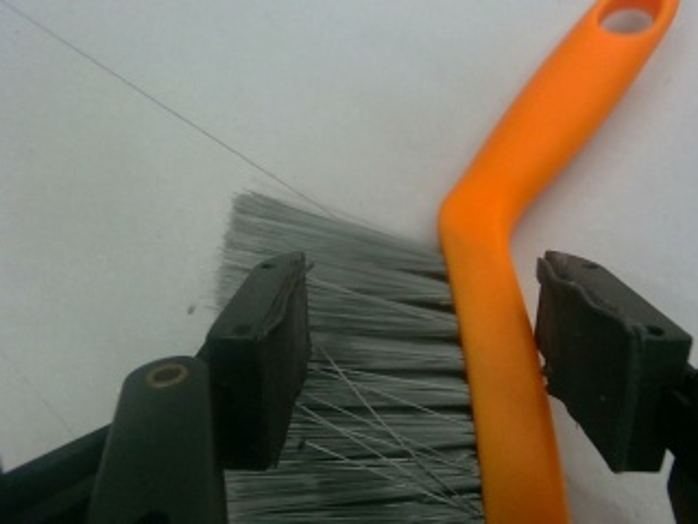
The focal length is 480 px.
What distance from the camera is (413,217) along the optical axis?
14.0 cm

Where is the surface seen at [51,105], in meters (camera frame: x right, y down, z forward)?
(-0.112, -0.059, 0.186)

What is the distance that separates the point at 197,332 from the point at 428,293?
68 mm

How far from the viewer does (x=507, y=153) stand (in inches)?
5.18

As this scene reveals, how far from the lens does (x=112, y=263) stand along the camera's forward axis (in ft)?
0.500

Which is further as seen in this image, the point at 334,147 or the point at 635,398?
the point at 334,147

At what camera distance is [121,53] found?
190 mm

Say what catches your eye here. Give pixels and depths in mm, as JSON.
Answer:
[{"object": "orange handle", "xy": [487, 215], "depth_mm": 118}]

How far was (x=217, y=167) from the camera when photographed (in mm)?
160

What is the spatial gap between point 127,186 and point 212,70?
0.053m

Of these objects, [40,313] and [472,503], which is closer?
[472,503]

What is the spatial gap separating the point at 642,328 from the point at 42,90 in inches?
8.53

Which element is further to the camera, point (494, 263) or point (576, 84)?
point (576, 84)

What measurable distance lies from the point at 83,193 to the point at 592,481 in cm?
17.4

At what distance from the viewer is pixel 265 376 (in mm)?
69

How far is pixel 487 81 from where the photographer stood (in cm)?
15.4

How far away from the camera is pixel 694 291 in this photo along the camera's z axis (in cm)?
11.5

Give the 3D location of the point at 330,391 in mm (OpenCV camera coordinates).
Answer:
(-4, 28, 104)
